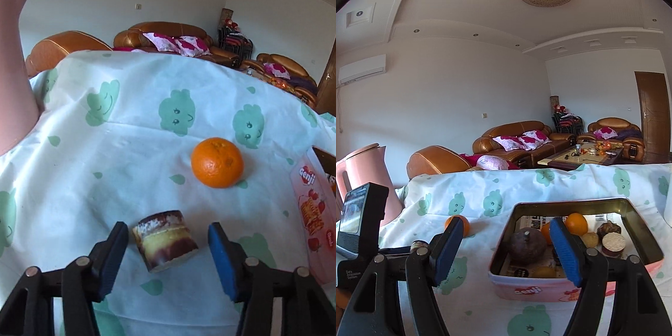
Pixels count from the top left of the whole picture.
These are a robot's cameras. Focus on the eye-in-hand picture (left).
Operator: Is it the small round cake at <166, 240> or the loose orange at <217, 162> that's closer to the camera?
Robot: the small round cake
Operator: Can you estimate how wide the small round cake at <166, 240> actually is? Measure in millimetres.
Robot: 31 mm
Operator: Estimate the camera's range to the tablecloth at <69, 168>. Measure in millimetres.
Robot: 150 mm
